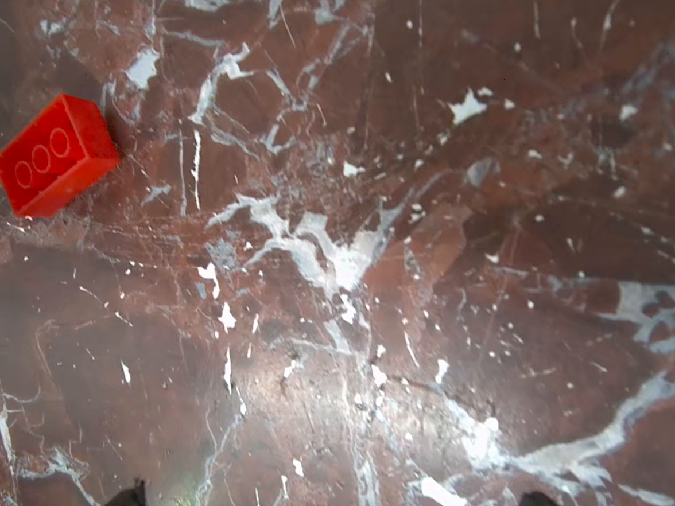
[request] Distance from camera: which is greater, point x=28, y=304 or point x=469, y=332?
[1] point x=28, y=304
[2] point x=469, y=332
[reply] [1]
[request] What's the range from the camera to point x=196, y=168?
[1] 356 mm
[2] 195 mm
[reply] [2]
[request] Which of point x=209, y=404 and point x=377, y=97 is the camera farther from?
[1] point x=377, y=97
[2] point x=209, y=404
[reply] [2]
[request] Now find how far point x=209, y=404 is from point x=469, y=332.
[1] 143 mm
[2] 69 mm
[reply] [1]
[request] Seen from the camera, which is farther off, point x=590, y=236 or point x=253, y=309?
[1] point x=253, y=309
[2] point x=590, y=236
[reply] [1]
